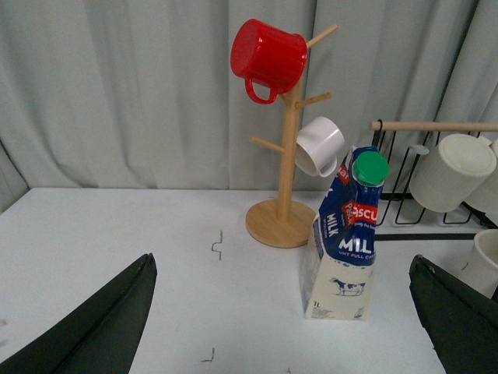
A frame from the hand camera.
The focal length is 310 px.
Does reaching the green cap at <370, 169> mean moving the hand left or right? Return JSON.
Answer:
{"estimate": "right"}
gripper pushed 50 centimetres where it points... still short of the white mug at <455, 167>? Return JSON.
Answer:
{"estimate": false}
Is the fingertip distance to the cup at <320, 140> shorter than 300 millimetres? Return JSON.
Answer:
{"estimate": false}
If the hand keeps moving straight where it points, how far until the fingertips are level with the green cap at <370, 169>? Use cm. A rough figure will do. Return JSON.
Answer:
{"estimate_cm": 17}
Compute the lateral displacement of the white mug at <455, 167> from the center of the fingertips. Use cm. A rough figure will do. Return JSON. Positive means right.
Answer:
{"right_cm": 26}
